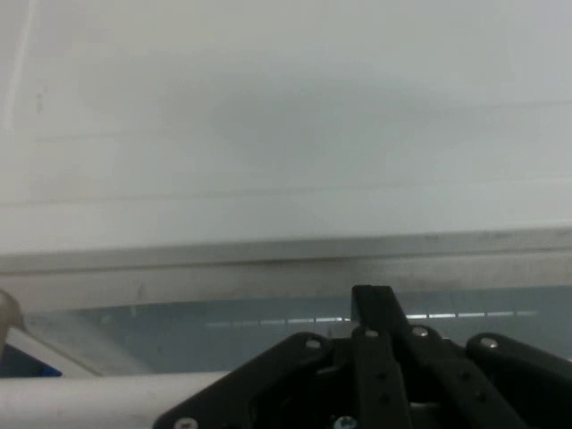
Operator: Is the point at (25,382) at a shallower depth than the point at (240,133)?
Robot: Yep
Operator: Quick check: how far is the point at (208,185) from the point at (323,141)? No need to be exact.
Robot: ~0.05m
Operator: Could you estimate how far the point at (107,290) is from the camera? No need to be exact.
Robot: ~0.23m
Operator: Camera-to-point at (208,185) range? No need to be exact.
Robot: ~0.22m
